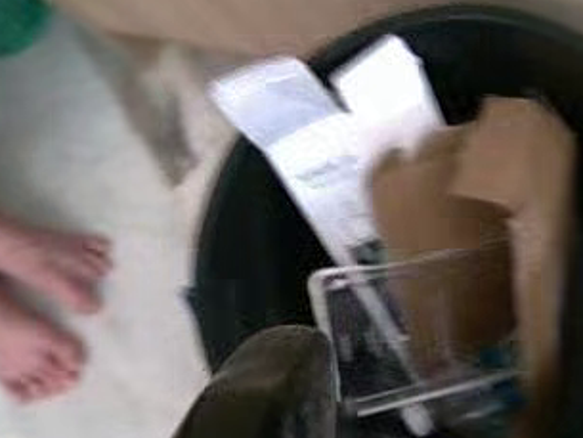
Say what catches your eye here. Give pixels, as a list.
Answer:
- clear plastic box (419, 329)

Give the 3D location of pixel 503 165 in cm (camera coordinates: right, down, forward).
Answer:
(11.9, -3.1, 42.9)

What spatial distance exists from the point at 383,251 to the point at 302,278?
0.06 m

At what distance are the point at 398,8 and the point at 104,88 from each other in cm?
51.8

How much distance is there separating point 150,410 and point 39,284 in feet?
0.62

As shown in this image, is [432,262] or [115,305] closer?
[432,262]

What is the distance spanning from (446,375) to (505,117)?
0.24m

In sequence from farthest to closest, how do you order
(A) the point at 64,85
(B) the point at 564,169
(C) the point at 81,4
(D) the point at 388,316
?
(A) the point at 64,85, (C) the point at 81,4, (D) the point at 388,316, (B) the point at 564,169

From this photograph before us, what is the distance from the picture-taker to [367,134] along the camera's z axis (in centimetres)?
49.3

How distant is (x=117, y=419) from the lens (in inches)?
33.53

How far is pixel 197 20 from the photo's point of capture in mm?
768

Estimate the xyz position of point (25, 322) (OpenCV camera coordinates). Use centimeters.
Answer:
(-29.0, 11.6, 90.3)

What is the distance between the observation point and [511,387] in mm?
586

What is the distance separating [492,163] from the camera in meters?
0.43

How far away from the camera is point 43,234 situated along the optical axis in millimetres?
917

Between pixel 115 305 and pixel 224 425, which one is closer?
pixel 224 425

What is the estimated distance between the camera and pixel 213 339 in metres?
0.47

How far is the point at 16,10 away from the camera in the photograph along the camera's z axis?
3.472ft
